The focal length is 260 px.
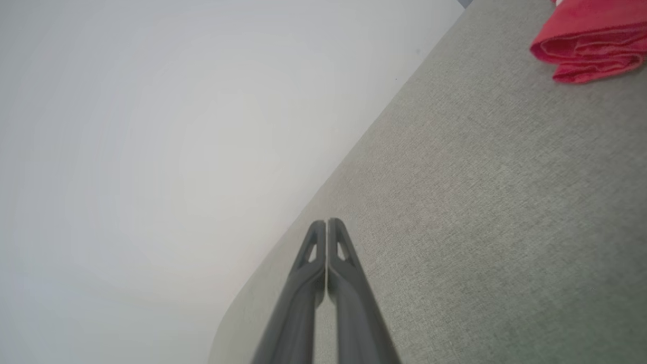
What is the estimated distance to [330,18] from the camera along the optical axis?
1.573 ft

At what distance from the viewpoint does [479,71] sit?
245 millimetres

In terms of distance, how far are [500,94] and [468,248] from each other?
0.130 meters

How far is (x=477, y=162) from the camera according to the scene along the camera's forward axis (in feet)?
0.645

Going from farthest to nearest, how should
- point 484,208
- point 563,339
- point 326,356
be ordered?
point 326,356 → point 484,208 → point 563,339

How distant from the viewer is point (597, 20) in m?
0.127

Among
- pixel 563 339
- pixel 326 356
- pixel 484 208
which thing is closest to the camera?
pixel 563 339

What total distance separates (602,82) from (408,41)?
17.03 inches

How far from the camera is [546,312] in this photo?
12.7 cm

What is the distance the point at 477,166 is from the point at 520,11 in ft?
0.570

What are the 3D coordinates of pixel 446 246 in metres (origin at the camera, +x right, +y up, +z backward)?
(0.089, -0.047, -0.188)

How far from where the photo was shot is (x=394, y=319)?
19.9 cm

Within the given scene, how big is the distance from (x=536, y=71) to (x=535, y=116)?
0.044 m

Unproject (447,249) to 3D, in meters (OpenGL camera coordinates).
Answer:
(0.090, -0.049, -0.187)

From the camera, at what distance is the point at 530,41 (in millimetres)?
207

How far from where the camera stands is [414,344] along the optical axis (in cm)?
17.9

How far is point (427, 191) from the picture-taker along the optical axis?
22.8cm

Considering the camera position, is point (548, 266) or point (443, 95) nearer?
point (548, 266)

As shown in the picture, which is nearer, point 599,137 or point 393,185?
point 599,137

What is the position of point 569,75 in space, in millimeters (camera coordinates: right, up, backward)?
(159, 69, -161)

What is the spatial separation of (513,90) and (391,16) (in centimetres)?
38.1

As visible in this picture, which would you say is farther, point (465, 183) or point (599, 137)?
point (465, 183)

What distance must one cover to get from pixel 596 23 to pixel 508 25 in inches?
5.50
